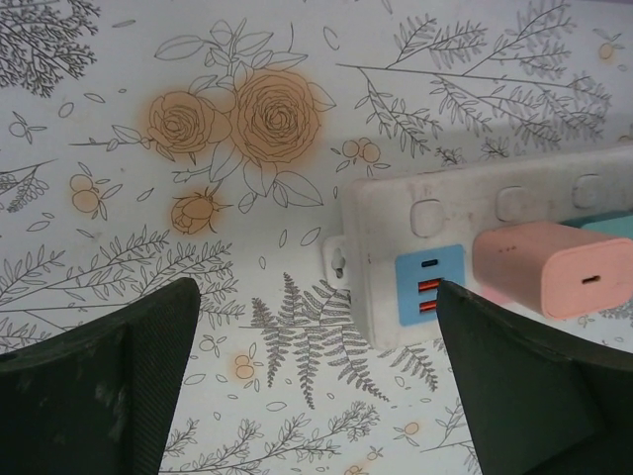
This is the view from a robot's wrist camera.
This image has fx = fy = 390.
Give me the position of the pink plug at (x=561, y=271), taking the gripper's closed fingertip point as the reference, in mm along the camera axes (x right, y down, z forward). -> [88, -7, -12]
The white power strip's position minus the fingertip position, in camera axes x right, y down, z forward, units of mm: what is it? -> [35, -27, 16]
